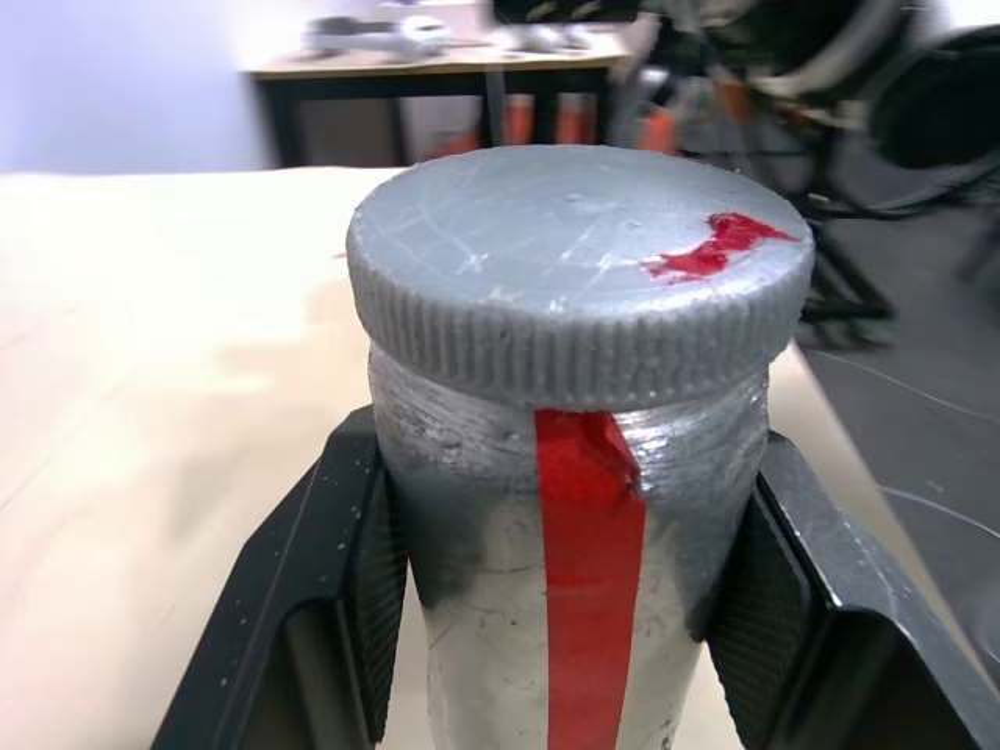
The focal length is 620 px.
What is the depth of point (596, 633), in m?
0.066
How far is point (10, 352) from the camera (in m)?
0.378
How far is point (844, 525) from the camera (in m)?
0.064
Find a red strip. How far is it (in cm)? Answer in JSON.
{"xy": [588, 472], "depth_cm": 5.7}
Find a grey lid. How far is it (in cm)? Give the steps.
Position in the image: (505, 266)
Edge pixels: (350, 278), (808, 278)
Span in the image = 808 - 350 = 458 px
Physical span ≈ 4.5 cm
Depth = focal length * physical span / span in the image = 620 * 4.5 / 458 = 6.1 cm
